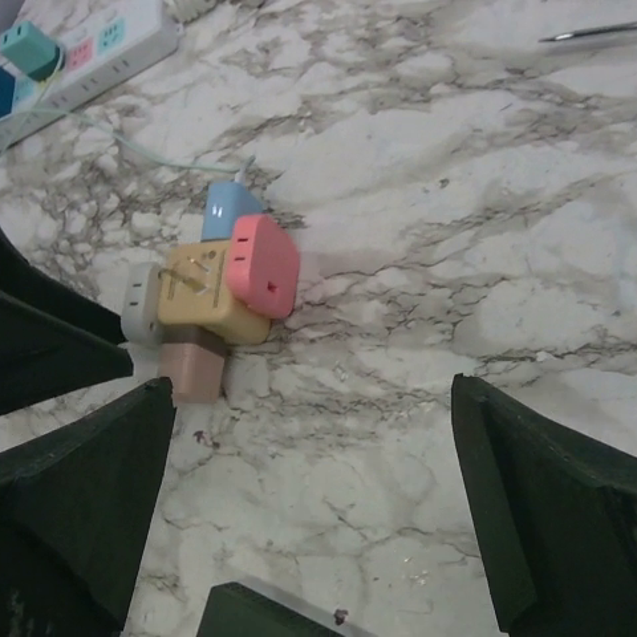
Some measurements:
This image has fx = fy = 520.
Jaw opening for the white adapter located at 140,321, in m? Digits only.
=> 0.021
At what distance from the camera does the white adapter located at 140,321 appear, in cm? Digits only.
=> 32.7
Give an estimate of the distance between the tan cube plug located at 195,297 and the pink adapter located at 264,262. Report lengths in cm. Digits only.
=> 5.0
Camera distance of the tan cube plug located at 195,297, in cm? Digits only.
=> 33.1
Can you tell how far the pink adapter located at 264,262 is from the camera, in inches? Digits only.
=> 12.8
